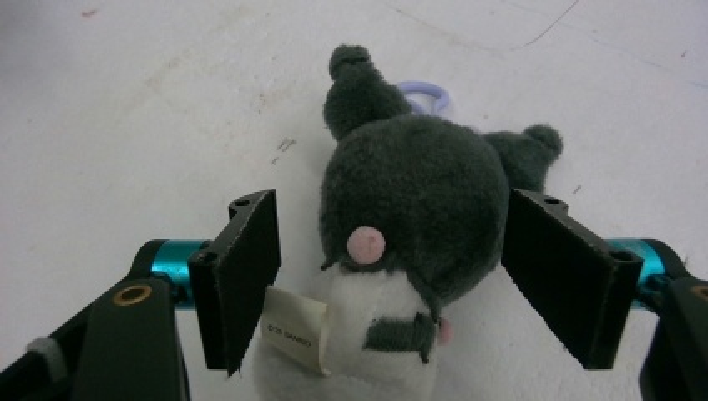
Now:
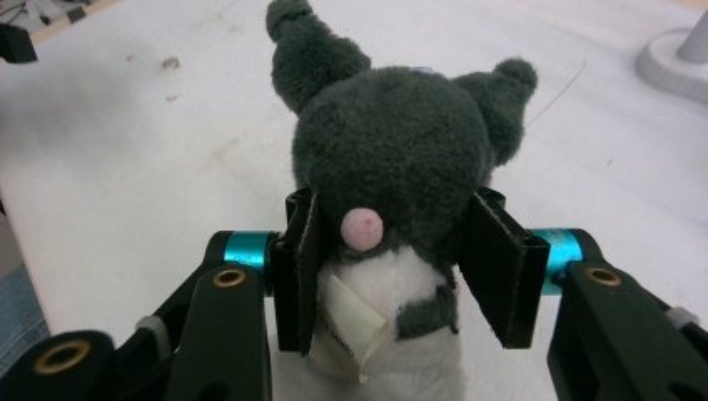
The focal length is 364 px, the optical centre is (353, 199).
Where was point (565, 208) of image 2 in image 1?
[622, 120]
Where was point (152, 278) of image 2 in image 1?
[73, 248]
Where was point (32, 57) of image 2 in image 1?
out of view
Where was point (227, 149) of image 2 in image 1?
[164, 73]
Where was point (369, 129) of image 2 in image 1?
moved
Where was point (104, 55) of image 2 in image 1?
out of view
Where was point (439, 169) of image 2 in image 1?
moved
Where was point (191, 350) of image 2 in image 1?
on the gripper
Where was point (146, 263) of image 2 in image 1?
[64, 229]
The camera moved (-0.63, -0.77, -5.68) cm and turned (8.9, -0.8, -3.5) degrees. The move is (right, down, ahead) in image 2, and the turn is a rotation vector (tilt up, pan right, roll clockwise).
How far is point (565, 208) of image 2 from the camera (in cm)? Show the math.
Match in image 1: (622, 120)
Lens distortion: small
With the camera's turn undone = (622, 120) rotated by (-8.9, 0.8, 3.5) degrees = (628, 194)
Shift in x = 628 - 565 = 63 px
Pixels from centre = 628 - 353 = 275 px
Depth = (focal length * move right - pixels from centre * move ahead) / shift = (364 * (-0.63) - 275 * (-5.68)) / 63 = (-229.32 - (-1562)) / 63 = 1332.68 / 63 = 21.2 cm
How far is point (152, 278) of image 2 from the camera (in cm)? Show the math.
Match in image 1: (73, 248)
Lens distortion: small
With the camera's turn undone = (73, 248) rotated by (-8.9, 0.8, 3.5) degrees = (69, 289)
Shift in x = 69 - 152 = -83 px
Pixels from centre = 69 - 353 = -284 px
Depth = (focal length * move right - pixels from centre * move ahead) / shift = (364 * (-0.63) - (-284) * (-5.68)) / (-83) = (-229.32 - 1613.12) / (-83) = -1842.44 / (-83) = 22.2 cm
